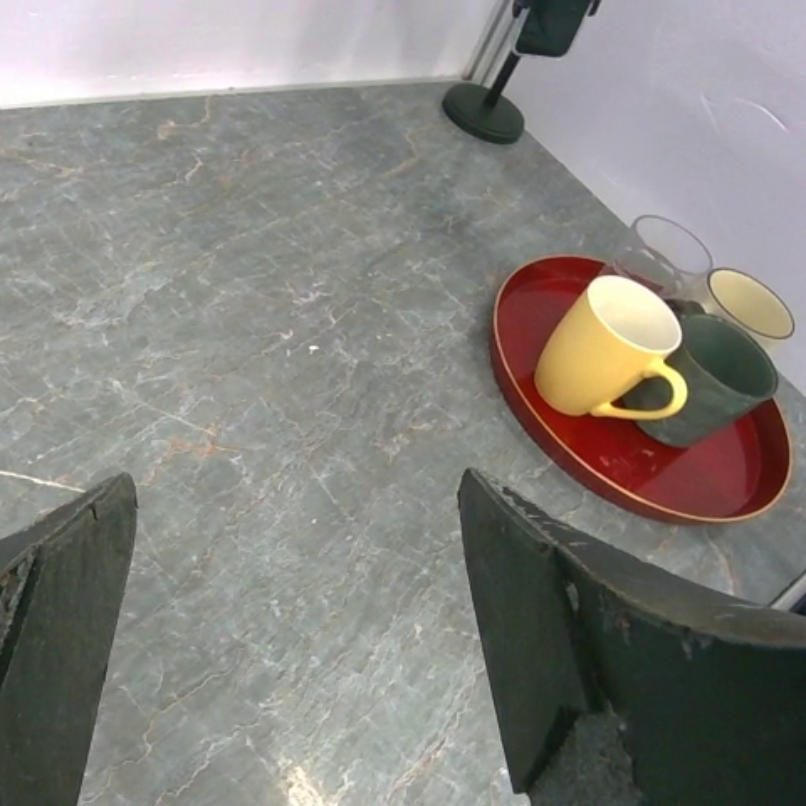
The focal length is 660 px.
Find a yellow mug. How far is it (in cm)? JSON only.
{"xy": [615, 336], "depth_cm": 48.4}
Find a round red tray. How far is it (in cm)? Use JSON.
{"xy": [726, 479], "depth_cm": 58.3}
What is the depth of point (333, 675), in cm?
39.2
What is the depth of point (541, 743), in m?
0.099
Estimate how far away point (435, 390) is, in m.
0.551
